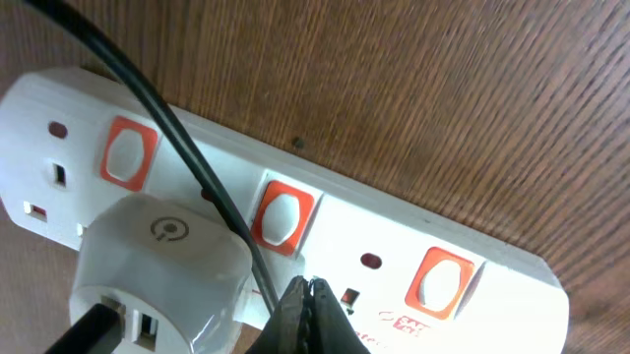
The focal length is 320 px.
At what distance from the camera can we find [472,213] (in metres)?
0.113

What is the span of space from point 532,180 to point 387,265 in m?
0.056

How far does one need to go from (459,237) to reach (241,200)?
71 millimetres

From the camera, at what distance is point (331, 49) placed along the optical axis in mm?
101

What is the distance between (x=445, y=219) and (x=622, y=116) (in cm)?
5.7

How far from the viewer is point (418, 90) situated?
100mm

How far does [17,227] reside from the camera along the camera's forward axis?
17.3 cm

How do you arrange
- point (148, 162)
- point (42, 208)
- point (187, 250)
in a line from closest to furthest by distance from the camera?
point (187, 250) < point (148, 162) < point (42, 208)

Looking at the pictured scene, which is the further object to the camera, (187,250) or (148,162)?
(148,162)

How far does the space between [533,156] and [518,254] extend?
33 mm

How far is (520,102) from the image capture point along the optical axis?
0.095m

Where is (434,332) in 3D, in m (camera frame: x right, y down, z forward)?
(0.041, 0.053, 0.106)

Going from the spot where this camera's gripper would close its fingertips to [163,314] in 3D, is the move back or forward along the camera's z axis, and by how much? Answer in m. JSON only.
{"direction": "back", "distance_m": 0.019}

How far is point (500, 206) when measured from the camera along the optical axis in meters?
0.110

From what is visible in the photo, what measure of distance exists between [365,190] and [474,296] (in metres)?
0.048

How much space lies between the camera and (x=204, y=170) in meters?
0.086

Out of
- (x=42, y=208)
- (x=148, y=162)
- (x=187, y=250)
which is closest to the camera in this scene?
(x=187, y=250)

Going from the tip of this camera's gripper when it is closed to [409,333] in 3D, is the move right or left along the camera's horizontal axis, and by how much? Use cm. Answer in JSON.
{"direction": "right", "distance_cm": 3.3}

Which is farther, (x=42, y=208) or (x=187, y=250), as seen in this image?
(x=42, y=208)

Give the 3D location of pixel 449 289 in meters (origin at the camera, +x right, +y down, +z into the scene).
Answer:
(0.043, 0.036, 0.100)

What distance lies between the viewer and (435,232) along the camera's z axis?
101mm

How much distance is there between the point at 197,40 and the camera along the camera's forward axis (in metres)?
0.108

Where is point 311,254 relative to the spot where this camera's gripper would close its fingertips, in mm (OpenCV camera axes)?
(0, -10, 8)

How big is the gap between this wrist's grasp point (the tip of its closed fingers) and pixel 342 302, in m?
0.020

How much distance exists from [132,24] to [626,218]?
17.7 cm

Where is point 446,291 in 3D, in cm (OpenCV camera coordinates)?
(4.2, 3.6, 10.0)

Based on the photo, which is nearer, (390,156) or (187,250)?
(187,250)
